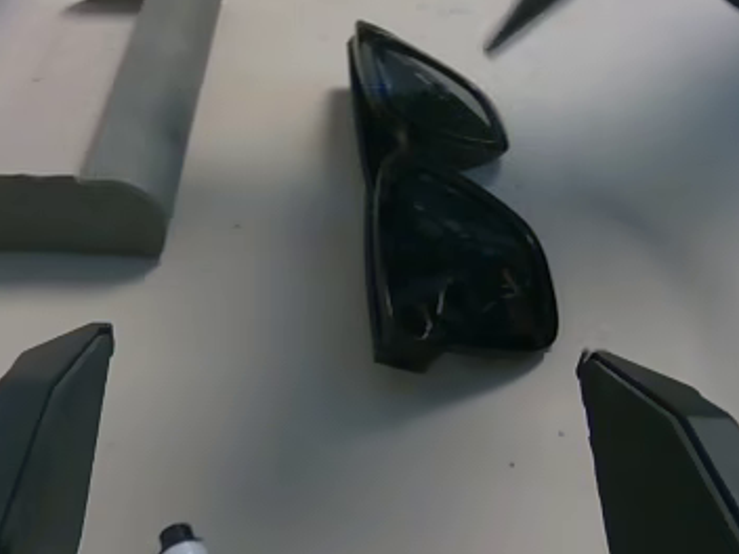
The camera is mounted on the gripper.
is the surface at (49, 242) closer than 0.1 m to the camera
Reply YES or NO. NO
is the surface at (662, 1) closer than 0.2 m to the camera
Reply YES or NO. NO
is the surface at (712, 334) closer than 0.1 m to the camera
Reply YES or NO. NO
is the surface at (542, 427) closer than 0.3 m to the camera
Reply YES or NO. YES
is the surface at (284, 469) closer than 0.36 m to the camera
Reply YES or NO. YES
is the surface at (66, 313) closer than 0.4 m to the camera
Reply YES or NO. YES
